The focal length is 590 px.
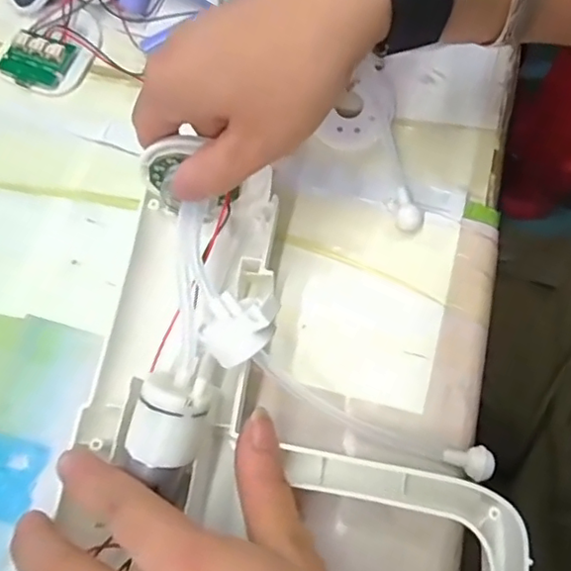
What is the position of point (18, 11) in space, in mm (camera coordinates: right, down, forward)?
(-154, -160, 350)

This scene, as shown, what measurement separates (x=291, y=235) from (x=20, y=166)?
0.150 meters

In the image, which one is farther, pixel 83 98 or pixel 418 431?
pixel 83 98

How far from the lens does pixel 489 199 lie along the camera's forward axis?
29.7 centimetres

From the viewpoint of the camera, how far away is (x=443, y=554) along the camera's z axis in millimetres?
253

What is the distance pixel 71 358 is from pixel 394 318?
0.501 ft

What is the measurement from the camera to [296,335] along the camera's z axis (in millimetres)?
285

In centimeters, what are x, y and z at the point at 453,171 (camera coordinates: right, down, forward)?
(9.0, -6.1, 30.1)

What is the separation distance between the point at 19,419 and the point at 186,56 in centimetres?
18.2

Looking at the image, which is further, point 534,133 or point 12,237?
point 534,133

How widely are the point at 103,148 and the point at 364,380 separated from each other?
0.605 feet

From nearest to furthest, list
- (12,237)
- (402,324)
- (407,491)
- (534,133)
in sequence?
(407,491) < (402,324) < (12,237) < (534,133)

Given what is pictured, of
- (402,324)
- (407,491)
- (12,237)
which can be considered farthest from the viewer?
(12,237)

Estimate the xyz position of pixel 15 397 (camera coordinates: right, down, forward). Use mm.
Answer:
(-122, 50, 294)

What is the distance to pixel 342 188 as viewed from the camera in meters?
0.302

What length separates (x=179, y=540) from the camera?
0.210 metres

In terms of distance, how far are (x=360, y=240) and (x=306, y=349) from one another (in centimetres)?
6.0

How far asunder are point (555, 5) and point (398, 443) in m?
0.203

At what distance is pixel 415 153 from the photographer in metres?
0.305

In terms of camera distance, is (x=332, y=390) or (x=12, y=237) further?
(x=12, y=237)

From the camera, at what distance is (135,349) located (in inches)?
10.92

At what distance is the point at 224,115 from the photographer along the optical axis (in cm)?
21.7

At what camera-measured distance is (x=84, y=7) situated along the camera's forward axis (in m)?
0.346
